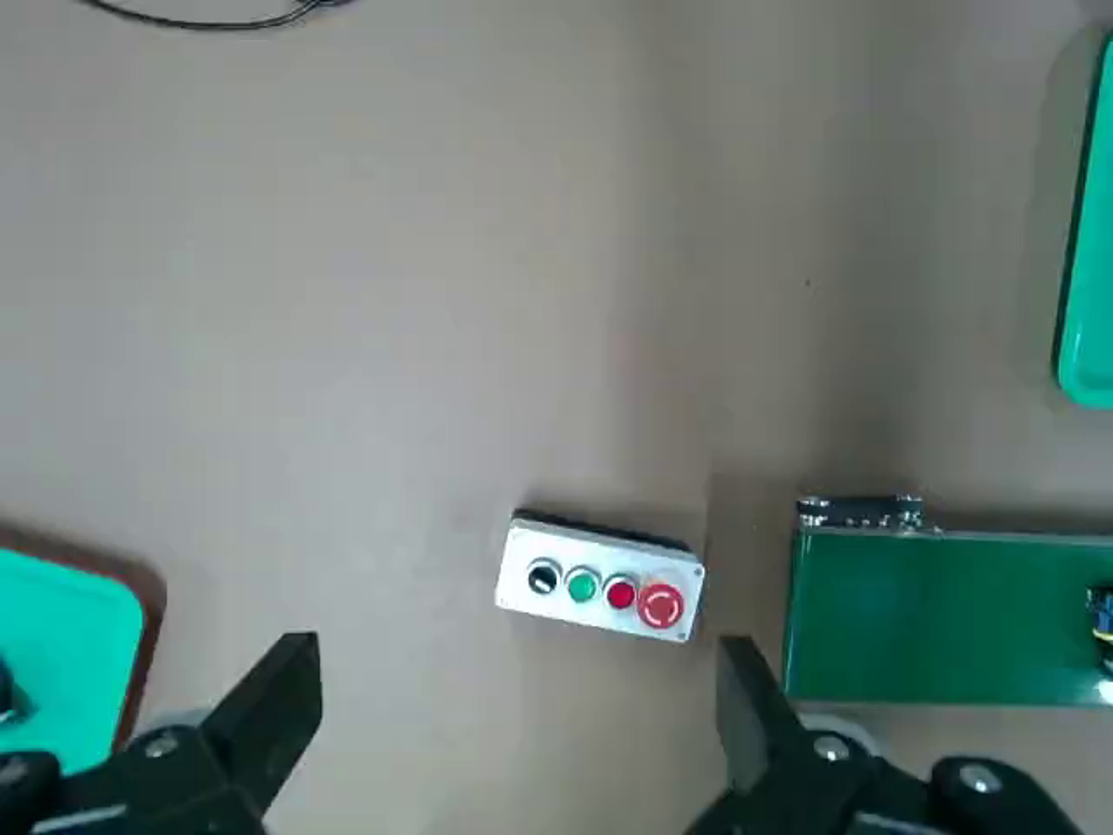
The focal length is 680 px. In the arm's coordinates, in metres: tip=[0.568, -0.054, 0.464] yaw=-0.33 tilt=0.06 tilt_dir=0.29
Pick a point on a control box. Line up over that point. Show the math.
Control box: at (588, 574)
Spot straight below the gripper: (533, 436)
Offset right in the picture: about 0.046 m
Offset up in the picture: about -0.109 m
Picture right, in the arm's axes = (cos(yaw), sin(yaw)) = (cos(-0.33), sin(-0.33)) = (0.946, -0.324)
Picture up, in the arm's axes = (-sin(yaw), cos(yaw)) = (0.324, 0.946)
Move = offset right * picture right + offset up * picture up = 0.046 * (0.946, -0.324) + (-0.109) * (0.324, 0.946) = (0.008, -0.118) m
Goal = tip + move = (0.568, -0.054) + (0.008, -0.118) = (0.576, -0.172) m
Length of the move = sqrt(0.008^2 + (-0.118)^2) = 0.118 m
Lined up to begin with (within 0.02 m)? 0.118 >= 0.02, so no
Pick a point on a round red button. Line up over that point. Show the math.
Round red button: at (658, 601)
Spot straight below the gripper: (533, 436)
Offset right in the picture: about 0.102 m
Offset up in the picture: about -0.128 m
Picture right, in the arm's axes = (cos(yaw), sin(yaw)) = (cos(-0.33), sin(-0.33)) = (0.946, -0.324)
Picture up, in the arm's axes = (-sin(yaw), cos(yaw)) = (0.324, 0.946)
Move = offset right * picture right + offset up * picture up = 0.102 * (0.946, -0.324) + (-0.128) * (0.324, 0.946) = (0.055, -0.154) m
Goal = tip + move = (0.568, -0.054) + (0.055, -0.154) = (0.623, -0.208) m
Length of the move = sqrt(0.055^2 + (-0.154)^2) = 0.164 m
Lined up to begin with (within 0.02 m)? 0.164 >= 0.02, so no
